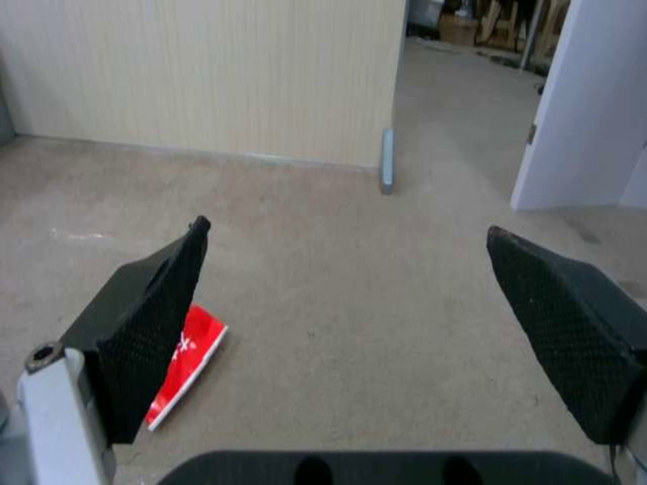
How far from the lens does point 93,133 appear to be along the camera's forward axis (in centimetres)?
108.8

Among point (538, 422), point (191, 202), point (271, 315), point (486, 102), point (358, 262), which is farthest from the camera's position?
point (486, 102)

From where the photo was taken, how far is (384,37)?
97.0cm

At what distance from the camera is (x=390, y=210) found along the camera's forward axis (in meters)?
0.945

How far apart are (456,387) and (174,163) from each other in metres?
0.932

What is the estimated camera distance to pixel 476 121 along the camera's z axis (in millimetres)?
1624

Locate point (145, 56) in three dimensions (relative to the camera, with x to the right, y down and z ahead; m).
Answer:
(-0.545, -0.423, 0.993)

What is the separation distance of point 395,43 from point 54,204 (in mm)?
977

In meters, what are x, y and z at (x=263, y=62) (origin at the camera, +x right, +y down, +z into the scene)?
(-0.192, -0.408, 1.000)

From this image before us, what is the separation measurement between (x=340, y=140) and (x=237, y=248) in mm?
486

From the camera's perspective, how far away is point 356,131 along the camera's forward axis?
3.540 ft

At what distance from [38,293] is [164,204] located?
31.5 centimetres

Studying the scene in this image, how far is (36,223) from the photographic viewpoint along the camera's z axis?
776 millimetres

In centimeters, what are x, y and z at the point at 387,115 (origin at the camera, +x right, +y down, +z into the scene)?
(19.3, -30.5, 105.9)

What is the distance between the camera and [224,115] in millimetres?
1064

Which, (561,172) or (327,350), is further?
(561,172)

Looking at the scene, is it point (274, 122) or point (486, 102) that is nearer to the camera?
point (274, 122)

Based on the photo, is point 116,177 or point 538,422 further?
point 116,177

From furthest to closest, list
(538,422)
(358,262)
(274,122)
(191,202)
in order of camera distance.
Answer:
1. (274,122)
2. (191,202)
3. (358,262)
4. (538,422)

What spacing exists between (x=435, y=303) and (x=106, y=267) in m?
0.688

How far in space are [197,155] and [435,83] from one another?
5.286 ft

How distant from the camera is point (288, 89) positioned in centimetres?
103.0

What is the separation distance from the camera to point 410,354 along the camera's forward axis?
588mm
